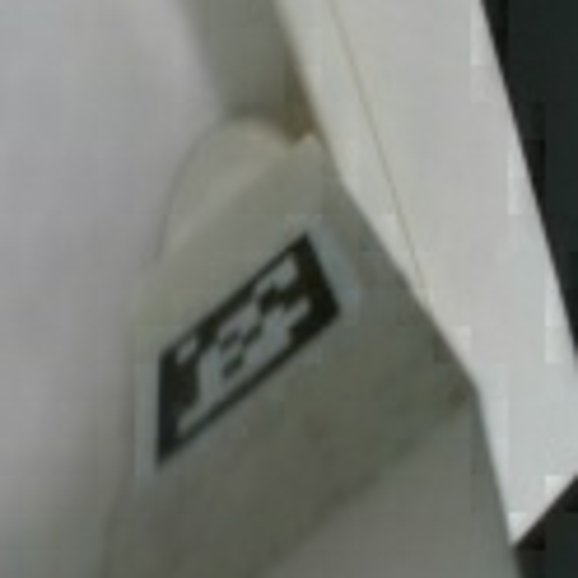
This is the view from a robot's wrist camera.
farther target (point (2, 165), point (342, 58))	Point (2, 165)
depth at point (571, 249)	0.158 m
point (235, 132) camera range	0.135 m
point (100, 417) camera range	0.147 m
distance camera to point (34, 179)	0.137 m
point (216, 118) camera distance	0.140 m
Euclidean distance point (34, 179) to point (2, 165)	0.006 m
